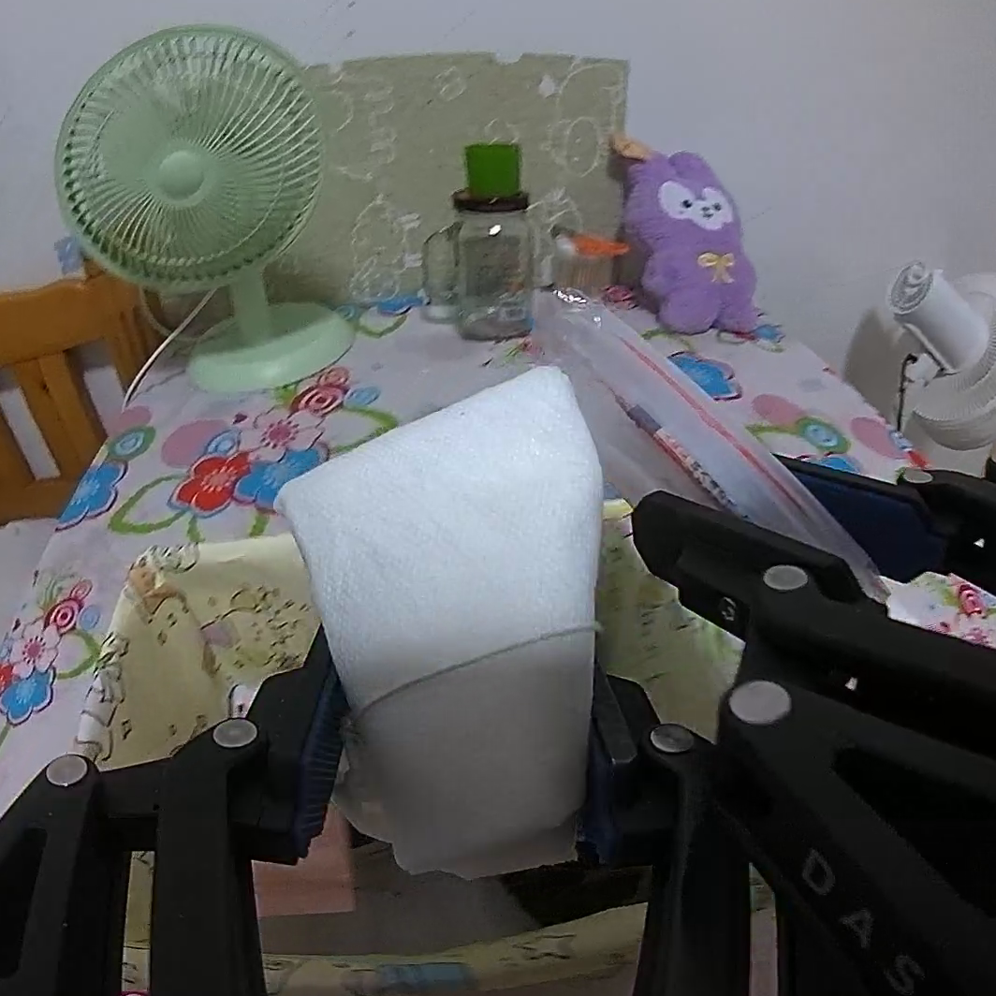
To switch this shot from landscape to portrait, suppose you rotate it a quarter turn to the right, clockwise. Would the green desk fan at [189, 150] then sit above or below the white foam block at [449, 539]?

Above.

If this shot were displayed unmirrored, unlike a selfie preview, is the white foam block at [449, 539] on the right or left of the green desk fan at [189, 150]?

Right.

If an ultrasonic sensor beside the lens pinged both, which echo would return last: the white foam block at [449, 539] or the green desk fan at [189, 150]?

The green desk fan.

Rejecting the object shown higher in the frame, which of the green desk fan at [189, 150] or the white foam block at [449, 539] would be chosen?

The white foam block.

